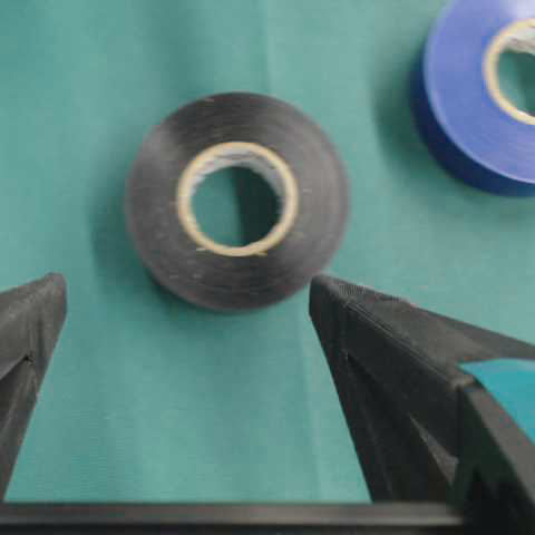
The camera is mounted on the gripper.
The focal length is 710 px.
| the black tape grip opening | 2.7 inches |
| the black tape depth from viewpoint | 8.5 inches |
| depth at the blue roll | 8.8 inches |
